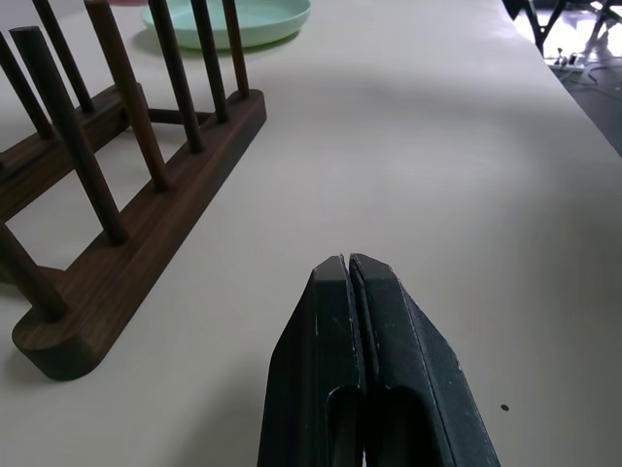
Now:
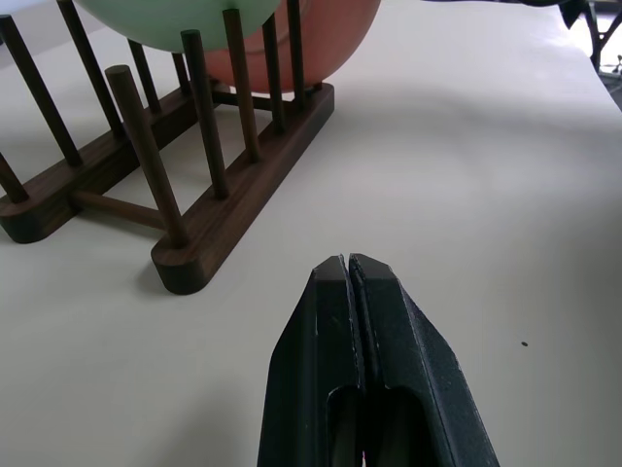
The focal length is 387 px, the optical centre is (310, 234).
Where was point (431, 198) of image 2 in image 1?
[379, 217]
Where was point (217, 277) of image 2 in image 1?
[114, 350]
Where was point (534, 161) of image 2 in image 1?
[491, 161]
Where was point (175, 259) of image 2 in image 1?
[46, 338]
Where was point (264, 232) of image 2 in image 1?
[179, 279]
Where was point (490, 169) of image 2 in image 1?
[444, 175]
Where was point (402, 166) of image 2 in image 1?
[345, 179]
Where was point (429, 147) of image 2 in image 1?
[374, 154]
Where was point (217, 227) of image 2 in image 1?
[109, 284]
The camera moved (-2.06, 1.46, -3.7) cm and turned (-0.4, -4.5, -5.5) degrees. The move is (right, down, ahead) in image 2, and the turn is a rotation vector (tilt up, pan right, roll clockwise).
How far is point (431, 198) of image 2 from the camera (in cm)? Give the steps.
In image 1: (379, 217)
Lens distortion: small
Without the rotation = (379, 217) rotated by (0.4, 4.5, 5.5) degrees = (412, 222)
Shift in y = 222 − 198 = 24 px
Pixels from centre = 222 − 234 = -12 px
Depth = (focal length × move down − pixels from centre × move ahead) ÷ shift = (387 × 1.46 − (-12) × (-3.7)) ÷ 24 = (565.02 − 44.4) ÷ 24 = 520.62 ÷ 24 = 21.7 cm
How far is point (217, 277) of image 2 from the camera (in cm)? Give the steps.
In image 1: (114, 350)
Lens distortion: small
Without the rotation = (114, 350) rotated by (0.4, 4.5, 5.5) degrees = (142, 326)
Shift in x = 142 − 217 = -75 px
Pixels from centre = 142 − 310 = -168 px
Depth = (focal length × move right − pixels from centre × move ahead) ÷ shift = (387 × (-2.06) − (-168) × (-3.7)) ÷ (-75) = (-797.22 − 621.6) ÷ (-75) = -1418.82 ÷ (-75) = 18.9 cm
